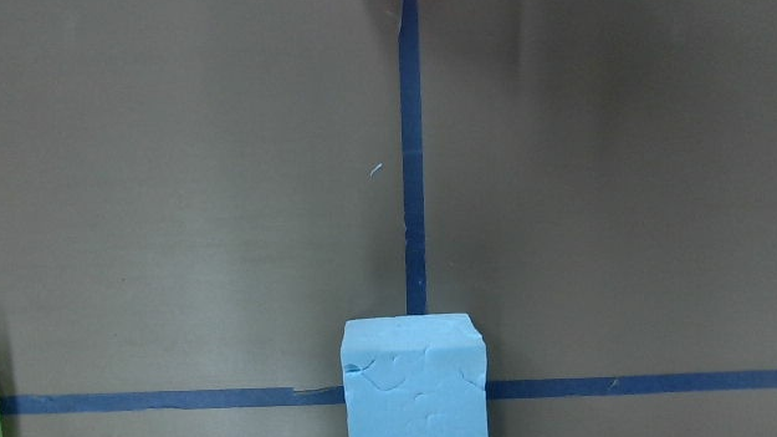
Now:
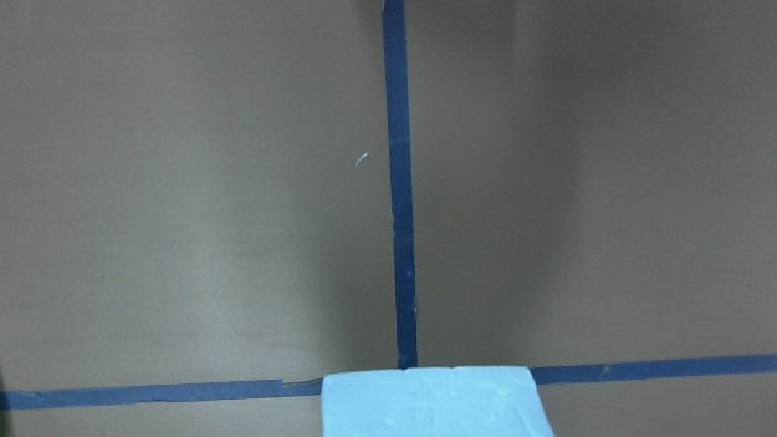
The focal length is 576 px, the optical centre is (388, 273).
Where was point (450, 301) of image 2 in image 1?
hidden
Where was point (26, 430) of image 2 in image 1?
[34, 435]
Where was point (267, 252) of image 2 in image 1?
[283, 258]
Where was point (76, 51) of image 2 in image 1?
[111, 65]
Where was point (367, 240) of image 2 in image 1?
[380, 249]
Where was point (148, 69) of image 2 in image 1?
[178, 82]
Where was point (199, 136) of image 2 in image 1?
[223, 146]
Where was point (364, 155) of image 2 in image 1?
[379, 165]
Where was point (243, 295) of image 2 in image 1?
[257, 301]
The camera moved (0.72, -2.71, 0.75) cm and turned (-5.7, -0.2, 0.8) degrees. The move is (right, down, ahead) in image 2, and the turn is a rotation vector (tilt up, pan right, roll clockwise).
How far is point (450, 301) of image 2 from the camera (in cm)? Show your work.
In image 1: hidden, so can't triangulate
Estimated depth ~ 31.2 cm
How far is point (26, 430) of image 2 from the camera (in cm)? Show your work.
In image 1: (34, 435)
Lens distortion: small
Without the rotation = (34, 435) rotated by (5.7, 0.2, -0.8) degrees = (47, 379)
Parallax in y = 379 - 430 = -51 px
Pixels from centre = 379 - 273 = 106 px
Depth = (focal length * move down - pixels from centre * move ahead) / parallax = (576 * (-2.71) - 106 * 0.75) / (-51) = (-1560.96 - 79.5) / (-51) = -1640.46 / (-51) = 32.2 cm
